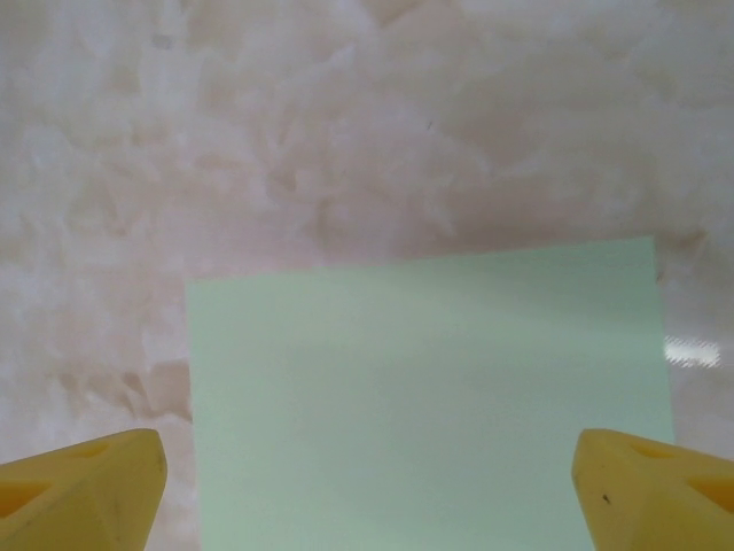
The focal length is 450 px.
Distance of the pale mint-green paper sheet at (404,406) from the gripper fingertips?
Approximately 8.7 centimetres
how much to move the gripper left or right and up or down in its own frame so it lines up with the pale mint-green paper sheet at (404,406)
1.4 centimetres to the right, then 5.0 centimetres down
